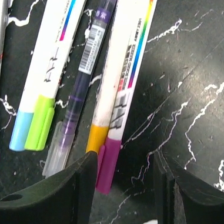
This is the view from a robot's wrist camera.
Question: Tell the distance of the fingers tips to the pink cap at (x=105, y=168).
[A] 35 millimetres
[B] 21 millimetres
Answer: [B] 21 millimetres

